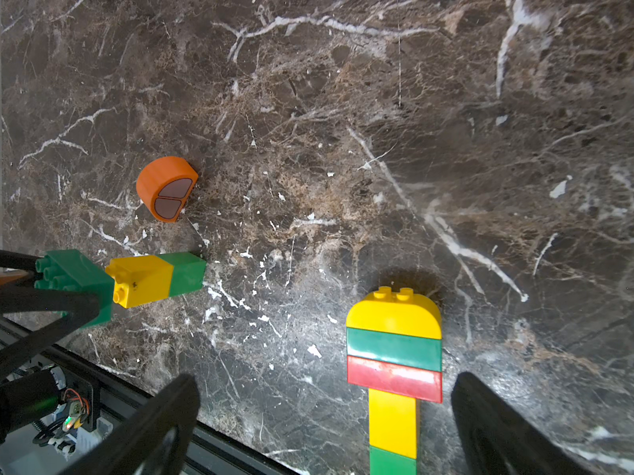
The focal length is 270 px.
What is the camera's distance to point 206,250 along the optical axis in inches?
11.69

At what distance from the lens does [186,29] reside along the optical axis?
30.1cm

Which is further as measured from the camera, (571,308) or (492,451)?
(571,308)

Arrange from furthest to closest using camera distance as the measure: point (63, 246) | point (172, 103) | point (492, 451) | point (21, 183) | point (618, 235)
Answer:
1. point (21, 183)
2. point (63, 246)
3. point (172, 103)
4. point (618, 235)
5. point (492, 451)

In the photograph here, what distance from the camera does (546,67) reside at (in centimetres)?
16.2

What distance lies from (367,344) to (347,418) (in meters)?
0.09

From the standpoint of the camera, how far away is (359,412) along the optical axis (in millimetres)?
224

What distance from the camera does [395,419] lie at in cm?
18.0

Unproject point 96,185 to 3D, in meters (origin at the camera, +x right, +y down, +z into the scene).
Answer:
(-0.313, -0.069, 0.389)

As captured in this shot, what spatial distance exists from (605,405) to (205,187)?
14.04 inches

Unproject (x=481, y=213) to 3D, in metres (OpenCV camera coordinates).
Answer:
(0.114, -0.015, 0.180)

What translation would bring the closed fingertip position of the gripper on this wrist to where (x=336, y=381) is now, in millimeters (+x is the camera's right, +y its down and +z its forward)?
(13, 67, 138)

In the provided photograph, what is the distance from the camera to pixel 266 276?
26.2 centimetres

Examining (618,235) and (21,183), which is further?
(21,183)

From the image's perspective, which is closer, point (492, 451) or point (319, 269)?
point (492, 451)

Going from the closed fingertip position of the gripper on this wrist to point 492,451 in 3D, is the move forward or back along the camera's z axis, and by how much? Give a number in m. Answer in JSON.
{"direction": "back", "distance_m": 0.020}

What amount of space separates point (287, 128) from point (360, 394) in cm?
22.7

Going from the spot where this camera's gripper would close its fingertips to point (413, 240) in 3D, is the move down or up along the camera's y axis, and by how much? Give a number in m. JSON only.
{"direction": "up", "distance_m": 0.048}

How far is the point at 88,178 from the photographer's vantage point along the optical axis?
396 millimetres

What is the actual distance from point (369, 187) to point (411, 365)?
0.409ft

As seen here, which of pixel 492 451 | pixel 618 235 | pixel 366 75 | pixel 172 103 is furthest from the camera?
pixel 172 103

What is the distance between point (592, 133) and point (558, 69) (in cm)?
4.3

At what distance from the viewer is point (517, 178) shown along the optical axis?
170mm

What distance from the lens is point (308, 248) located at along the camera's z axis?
0.24 meters

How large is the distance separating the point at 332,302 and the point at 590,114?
0.21m

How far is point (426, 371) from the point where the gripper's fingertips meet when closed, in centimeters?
10.4

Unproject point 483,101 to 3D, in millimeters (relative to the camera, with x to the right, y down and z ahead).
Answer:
(114, -86, 177)
